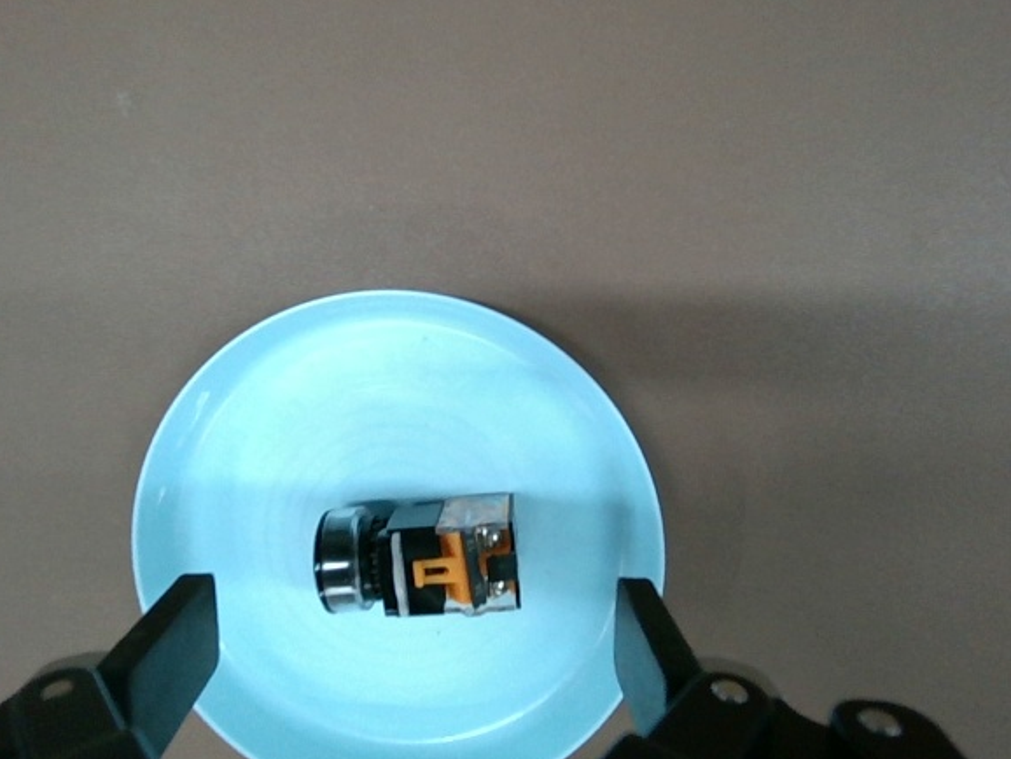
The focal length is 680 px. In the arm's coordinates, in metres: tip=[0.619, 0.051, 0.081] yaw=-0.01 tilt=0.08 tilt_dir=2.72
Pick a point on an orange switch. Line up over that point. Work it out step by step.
Orange switch: at (420, 567)
Spot straight below the gripper: (438, 543)
Offset right in the image: about -0.006 m
Offset up in the image: about -0.008 m
Image right, in the arm's axes = (cos(yaw), sin(yaw)) = (cos(-0.01), sin(-0.01)) = (1.000, -0.010)
Image up, in the arm's axes = (-sin(yaw), cos(yaw)) = (0.010, 1.000)
Move = offset right * image right + offset up * image up = -0.006 * (1.000, -0.010) + (-0.008) * (0.010, 1.000) = (-0.006, -0.008) m
Target = tip + move = (0.619, 0.051) + (-0.006, -0.008) = (0.613, 0.043) m
Length of the move = sqrt((-0.006)^2 + (-0.008)^2) = 0.010 m
Lined up before the move (within 0.02 m)? 0.010 < 0.02, so yes
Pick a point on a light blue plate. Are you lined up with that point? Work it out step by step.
Light blue plate: at (403, 387)
Spot straight below the gripper: (438, 543)
Offset right in the image: about -0.014 m
Offset up in the image: about 0.048 m
Image right, in the arm's axes = (cos(yaw), sin(yaw)) = (cos(-0.01), sin(-0.01)) = (1.000, -0.010)
Image up, in the arm's axes = (-sin(yaw), cos(yaw)) = (0.010, 1.000)
Move = offset right * image right + offset up * image up = -0.014 * (1.000, -0.010) + 0.048 * (0.010, 1.000) = (-0.014, 0.048) m
Target = tip + move = (0.619, 0.051) + (-0.014, 0.048) = (0.605, 0.099) m
Length of the move = sqrt((-0.014)^2 + 0.048^2) = 0.050 m
Lined up (within 0.02 m)? 0.050 >= 0.02, so no
